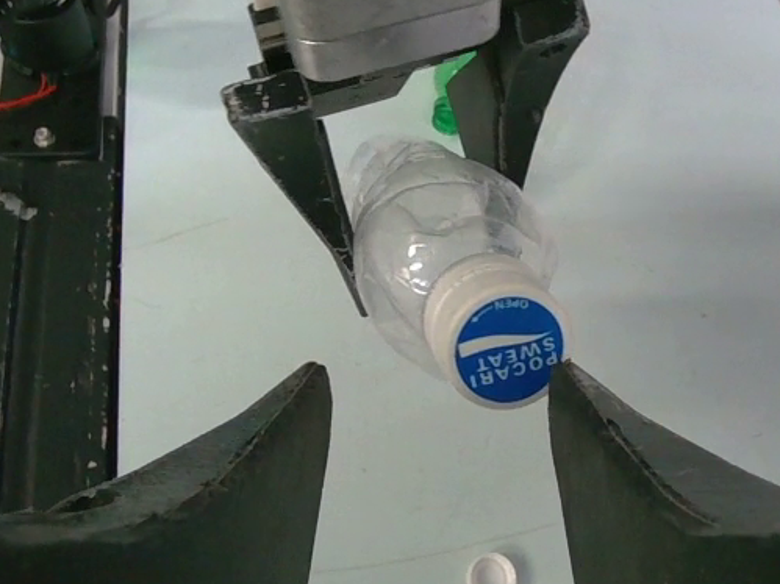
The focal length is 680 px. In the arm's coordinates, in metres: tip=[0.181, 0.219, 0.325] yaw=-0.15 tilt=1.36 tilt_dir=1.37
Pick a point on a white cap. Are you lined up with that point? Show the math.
White cap: pixel (496, 319)
Where the gripper would land if lowered vertically: (436, 376)
Gap right in the picture ~ 0.010 m
Gap up in the picture ~ 0.008 m
Picture right, in the arm's axes = (cos(yaw), sin(yaw)) = (cos(-0.15), sin(-0.15)) = (0.989, -0.149)
Picture up, in the arm's axes = (-sin(yaw), cos(yaw)) = (0.149, 0.989)
Move = gap right * picture right + gap up * picture up = 0.010 * (0.989, -0.149) + 0.008 * (0.149, 0.989) = (0.011, 0.006) m
Target = tip + move = (0.181, 0.219) + (0.011, 0.006) = (0.192, 0.225) m
Length of the move = sqrt(0.011**2 + 0.006**2) = 0.013 m
Lined up (within 0.02 m)? 0.013 < 0.02, so yes
